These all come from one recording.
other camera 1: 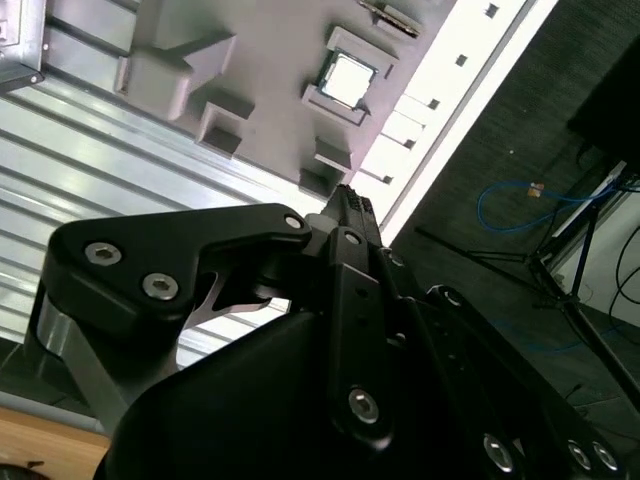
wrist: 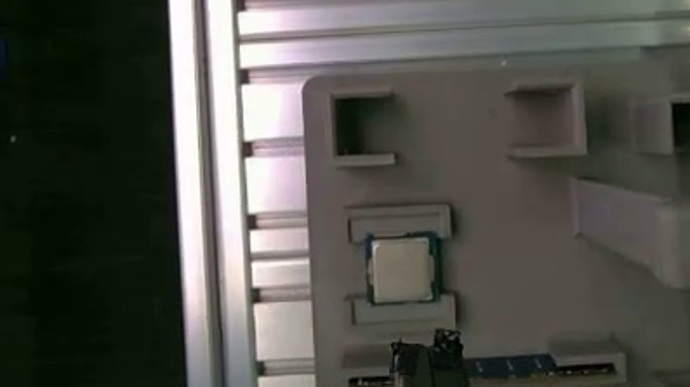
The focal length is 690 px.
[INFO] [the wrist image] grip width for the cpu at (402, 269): 35 mm.
